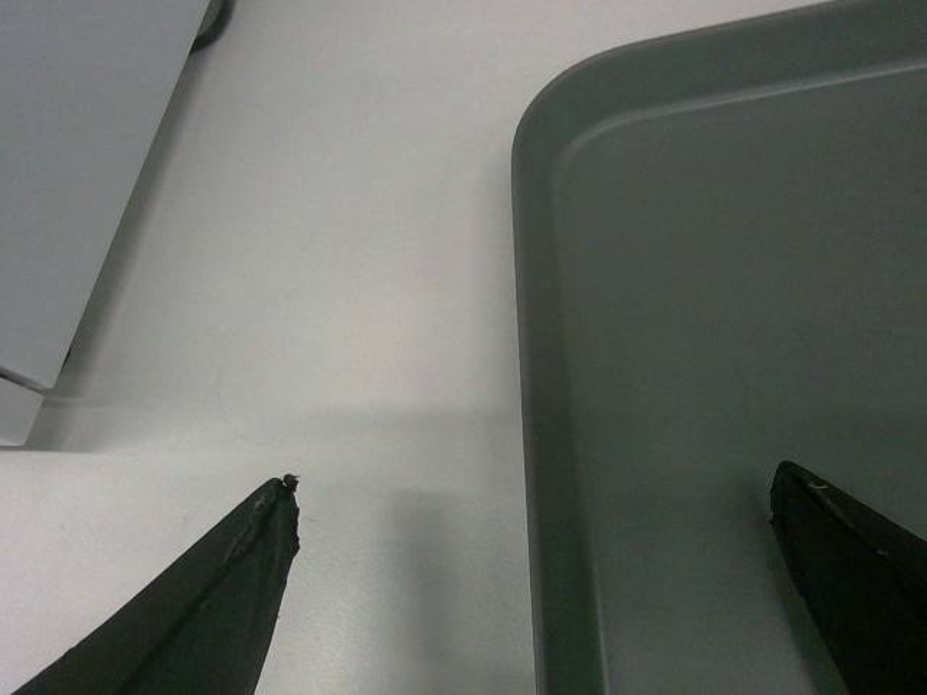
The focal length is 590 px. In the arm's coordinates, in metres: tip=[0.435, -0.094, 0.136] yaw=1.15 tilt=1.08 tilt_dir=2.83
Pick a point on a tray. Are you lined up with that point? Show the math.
Tray: at (719, 184)
Where the gripper would land if lowered vertically: (542, 517)
Offset right in the picture ≈ 0.053 m
Offset up in the picture ≈ 0.085 m
Picture right, in the arm's axes = (cos(yaw), sin(yaw)) = (cos(1.15), sin(1.15)) = (0.408, 0.913)
Picture up, in the arm's axes = (-sin(yaw), cos(yaw)) = (-0.913, 0.408)
Move = offset right * picture right + offset up * picture up = 0.053 * (0.408, 0.913) + 0.085 * (-0.913, 0.408) = (-0.056, 0.083) m
Target = tip + move = (0.435, -0.094) + (-0.056, 0.083) = (0.379, -0.011) m
Distance to move = sqrt((-0.056)^2 + 0.083^2) = 0.100 m
Lined up (within 0.02 m)? 0.100 >= 0.02, so no
